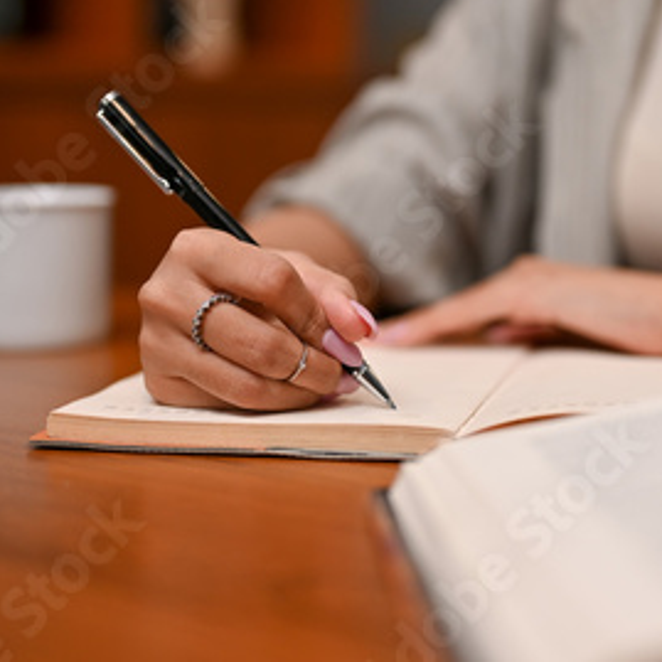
How long is the black ballpoint pen at its longest point?
=> 0.15 m
Can you tell how far the black ballpoint pen is from the camera?
=> 0.67 m
How far into the scene is the open notebook at pixel [417, 392], counting from the camera?
=> 0.67 m
